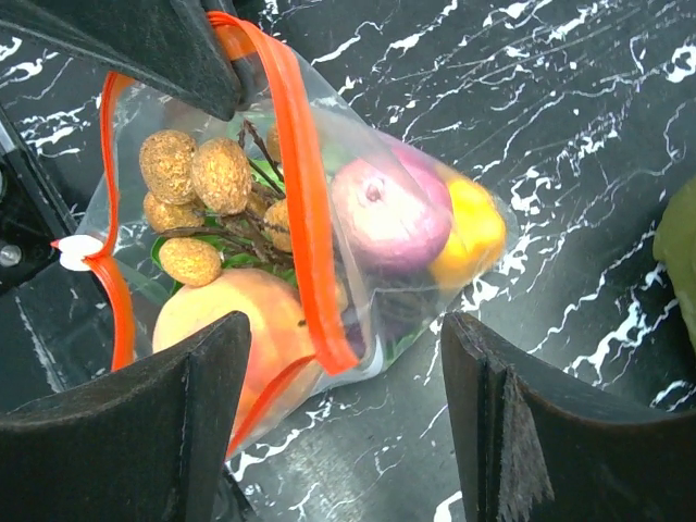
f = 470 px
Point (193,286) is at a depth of 18 centimeters.
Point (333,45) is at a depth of 46 centimeters.
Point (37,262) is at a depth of 42 centimeters.
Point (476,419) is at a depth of 10 centimeters.
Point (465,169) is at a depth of 41 centimeters.
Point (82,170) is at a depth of 45 centimeters.
